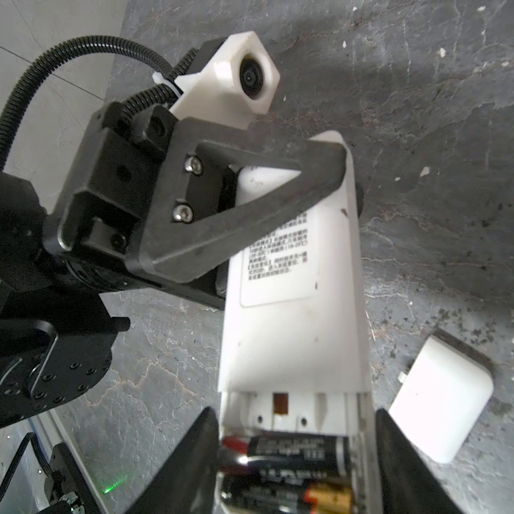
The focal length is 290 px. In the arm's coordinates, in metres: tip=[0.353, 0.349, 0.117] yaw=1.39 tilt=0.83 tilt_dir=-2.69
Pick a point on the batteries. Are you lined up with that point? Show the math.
Batteries: at (295, 463)
Spot straight below the gripper: (295, 422)
Offset right in the picture ~ 0.009 m
Offset up in the picture ~ -0.004 m
Picture right, in the arm's axes = (cos(yaw), sin(yaw)) = (cos(1.39), sin(1.39)) = (0.180, 0.984)
Picture up, in the arm's axes = (-sin(yaw), cos(yaw)) = (-0.984, 0.180)
Move = offset right * picture right + offset up * picture up = 0.009 * (0.180, 0.984) + (-0.004) * (-0.984, 0.180) = (0.006, 0.008) m
New position = tip + move = (0.353, 0.349) + (0.006, 0.008) = (0.359, 0.357) m
Distance to move = sqrt(0.006**2 + 0.008**2) = 0.010 m
Lined up (within 0.02 m)? 0.010 < 0.02, so yes
